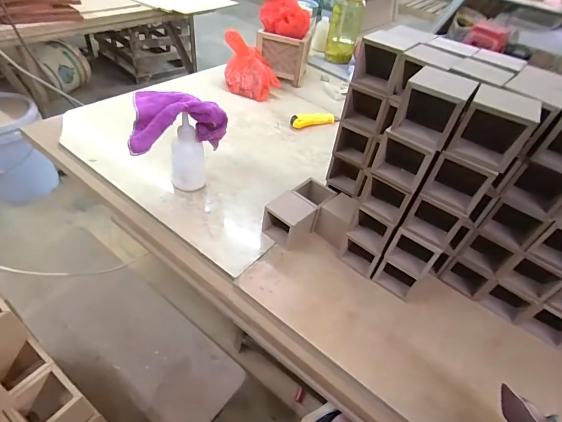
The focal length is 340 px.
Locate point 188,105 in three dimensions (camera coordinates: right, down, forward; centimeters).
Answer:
(-14.2, -16.1, 51.4)

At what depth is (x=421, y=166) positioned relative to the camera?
390mm

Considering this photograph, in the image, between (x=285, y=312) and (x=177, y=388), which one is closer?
(x=285, y=312)

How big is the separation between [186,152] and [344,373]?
1.386ft

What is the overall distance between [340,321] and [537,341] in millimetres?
296

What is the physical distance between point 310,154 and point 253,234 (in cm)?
29.5

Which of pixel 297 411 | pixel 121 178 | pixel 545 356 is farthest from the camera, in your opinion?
pixel 297 411

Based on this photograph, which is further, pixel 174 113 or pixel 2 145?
pixel 2 145

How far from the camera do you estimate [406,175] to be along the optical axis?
42.1cm

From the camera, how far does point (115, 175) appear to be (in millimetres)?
617

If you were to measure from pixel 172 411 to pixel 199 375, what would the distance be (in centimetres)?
7.0

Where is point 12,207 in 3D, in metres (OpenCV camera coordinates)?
(-1.191, -0.014, 1.490)

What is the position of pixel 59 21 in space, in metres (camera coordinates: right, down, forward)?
(-0.807, -0.691, 1.224)

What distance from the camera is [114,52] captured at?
2447 mm

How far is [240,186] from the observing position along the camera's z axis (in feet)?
2.16

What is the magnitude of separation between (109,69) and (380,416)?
2.76 metres

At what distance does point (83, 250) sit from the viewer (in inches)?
31.83

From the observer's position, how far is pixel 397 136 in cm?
38.5

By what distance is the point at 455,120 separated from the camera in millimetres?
350

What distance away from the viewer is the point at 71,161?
0.64 meters

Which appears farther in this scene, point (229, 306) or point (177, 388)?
point (177, 388)

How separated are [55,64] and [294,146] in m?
1.87

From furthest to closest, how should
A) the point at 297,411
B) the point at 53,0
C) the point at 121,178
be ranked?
the point at 53,0, the point at 297,411, the point at 121,178
